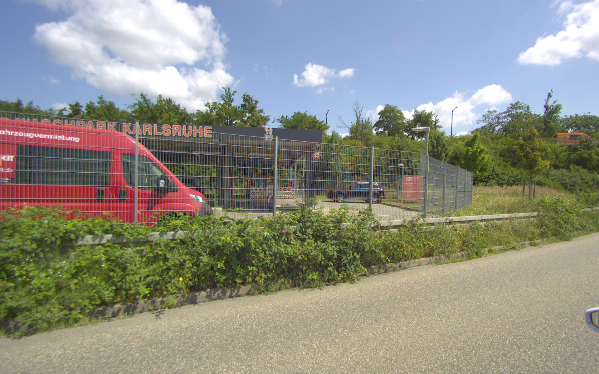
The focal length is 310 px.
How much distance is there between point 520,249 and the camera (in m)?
7.97

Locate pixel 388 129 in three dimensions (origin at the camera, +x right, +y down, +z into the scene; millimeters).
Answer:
(20478, -13467, 72136)

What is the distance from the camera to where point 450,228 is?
7430mm

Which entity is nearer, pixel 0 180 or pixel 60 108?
pixel 0 180

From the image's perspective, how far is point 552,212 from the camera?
35.1 feet

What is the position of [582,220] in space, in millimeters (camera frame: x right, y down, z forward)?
(11096, 1186, 12137)

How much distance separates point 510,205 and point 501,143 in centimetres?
3836

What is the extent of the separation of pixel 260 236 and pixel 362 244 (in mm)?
1924

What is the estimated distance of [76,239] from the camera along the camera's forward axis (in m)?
3.83

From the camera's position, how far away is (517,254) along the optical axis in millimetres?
7301

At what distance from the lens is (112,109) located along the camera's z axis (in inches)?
2324

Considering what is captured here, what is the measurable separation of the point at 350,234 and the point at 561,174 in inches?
1587

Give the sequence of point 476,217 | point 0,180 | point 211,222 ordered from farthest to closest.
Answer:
point 476,217, point 0,180, point 211,222

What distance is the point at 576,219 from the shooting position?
39.7 feet

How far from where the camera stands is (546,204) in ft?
35.8

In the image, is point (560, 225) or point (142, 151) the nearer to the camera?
point (142, 151)

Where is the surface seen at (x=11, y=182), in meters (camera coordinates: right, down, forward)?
(-5.03, -0.11, 5.33)

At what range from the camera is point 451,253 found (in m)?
6.99

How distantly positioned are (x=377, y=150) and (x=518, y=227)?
29819mm

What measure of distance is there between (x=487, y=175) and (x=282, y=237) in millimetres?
37336

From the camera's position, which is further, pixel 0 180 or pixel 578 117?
pixel 578 117

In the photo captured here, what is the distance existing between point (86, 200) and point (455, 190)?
42.8 ft

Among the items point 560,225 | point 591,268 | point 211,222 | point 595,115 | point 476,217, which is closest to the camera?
point 211,222
